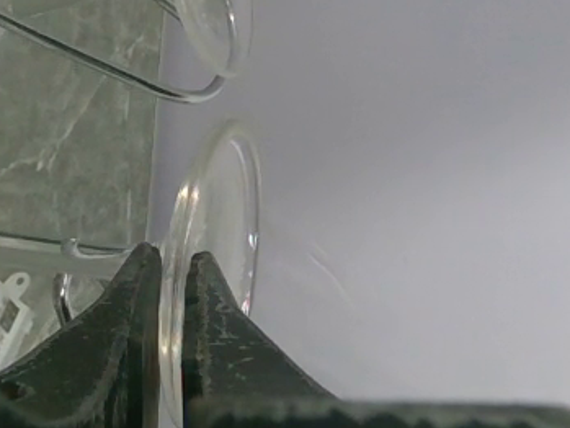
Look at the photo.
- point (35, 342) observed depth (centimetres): 63.2
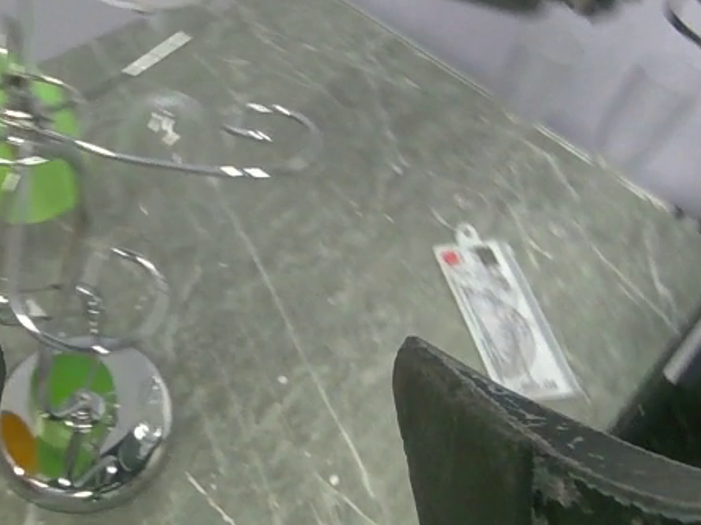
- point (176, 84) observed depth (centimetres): 78.6
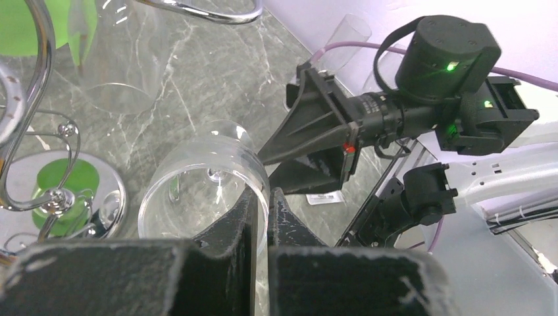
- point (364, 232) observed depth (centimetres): 50.8
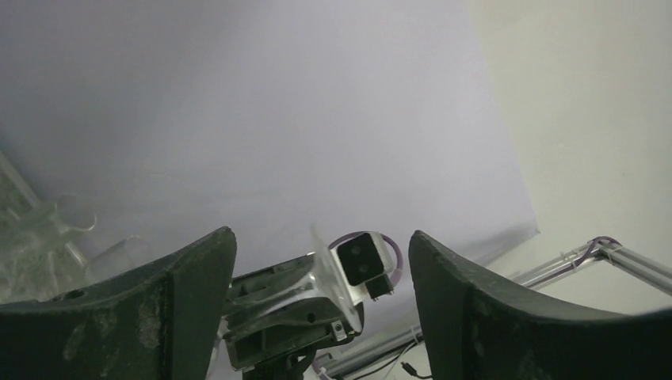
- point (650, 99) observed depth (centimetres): 77.7
